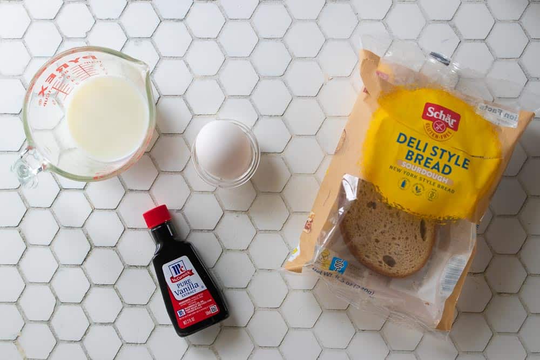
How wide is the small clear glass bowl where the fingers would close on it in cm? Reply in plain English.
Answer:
6.1 cm or so.
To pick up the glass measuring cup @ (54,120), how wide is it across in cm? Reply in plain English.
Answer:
roughly 11.4 cm
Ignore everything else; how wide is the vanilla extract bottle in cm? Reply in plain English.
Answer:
4.4 cm
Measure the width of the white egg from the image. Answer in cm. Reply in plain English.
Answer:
About 4.7 cm.
